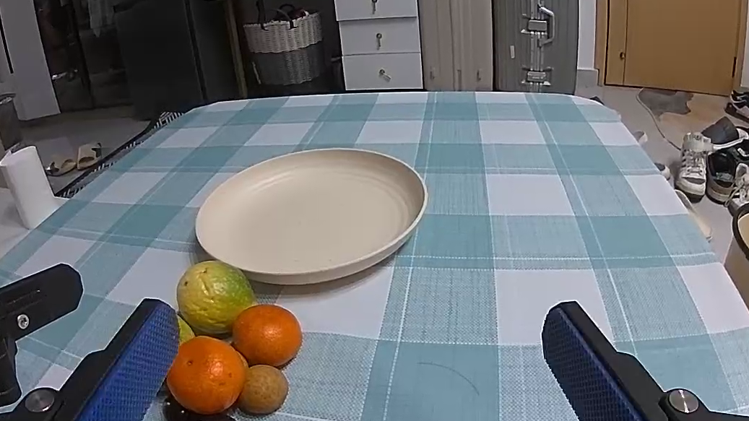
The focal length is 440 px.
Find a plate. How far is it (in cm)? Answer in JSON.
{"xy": [305, 217], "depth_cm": 39.0}
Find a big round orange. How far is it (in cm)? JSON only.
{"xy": [205, 377], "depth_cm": 19.4}
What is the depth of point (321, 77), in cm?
200.0
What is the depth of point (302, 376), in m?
0.243
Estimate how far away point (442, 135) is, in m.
0.531
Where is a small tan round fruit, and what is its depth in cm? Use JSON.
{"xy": [266, 386], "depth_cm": 21.3}
